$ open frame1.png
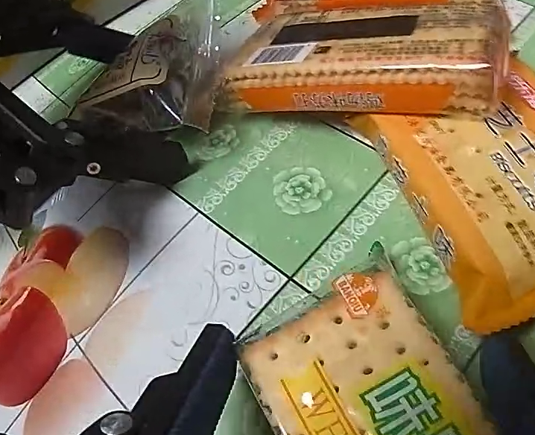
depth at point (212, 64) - 0.177m
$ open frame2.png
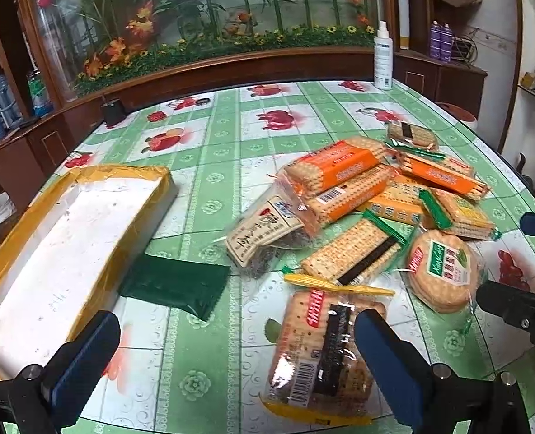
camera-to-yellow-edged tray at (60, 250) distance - 0.274m
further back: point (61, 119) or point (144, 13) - Point (61, 119)
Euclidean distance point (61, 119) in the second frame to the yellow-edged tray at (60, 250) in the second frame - 1.320m
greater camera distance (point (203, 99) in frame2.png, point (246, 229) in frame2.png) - Point (203, 99) in frame2.png
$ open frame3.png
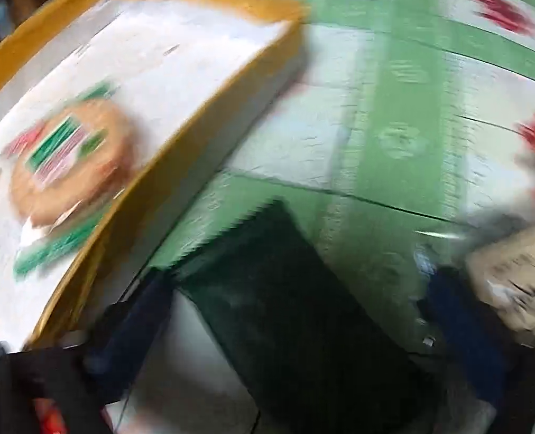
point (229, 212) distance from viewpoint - 0.132m
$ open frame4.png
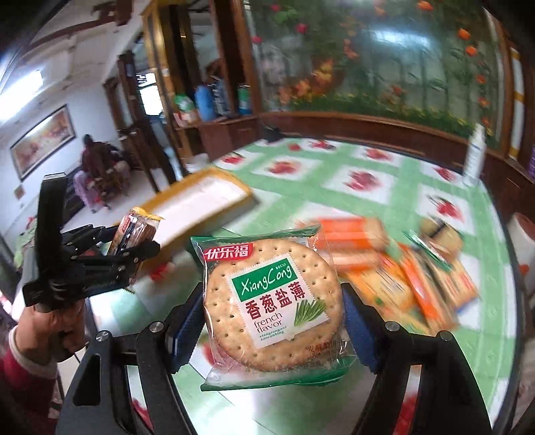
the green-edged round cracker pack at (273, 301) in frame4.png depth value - 0.099m
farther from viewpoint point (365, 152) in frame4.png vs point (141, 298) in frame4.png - Point (365, 152) in frame4.png
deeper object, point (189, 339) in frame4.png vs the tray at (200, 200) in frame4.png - The tray at (200, 200) in frame4.png
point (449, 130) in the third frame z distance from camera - 0.145m
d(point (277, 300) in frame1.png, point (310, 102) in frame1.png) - 0.070m
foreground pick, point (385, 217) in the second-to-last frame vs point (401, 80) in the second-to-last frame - Point (385, 217) in the second-to-last frame
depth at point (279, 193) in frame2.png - 0.248m
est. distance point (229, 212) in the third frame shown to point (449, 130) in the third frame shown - 0.118m
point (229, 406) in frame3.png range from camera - 0.098m
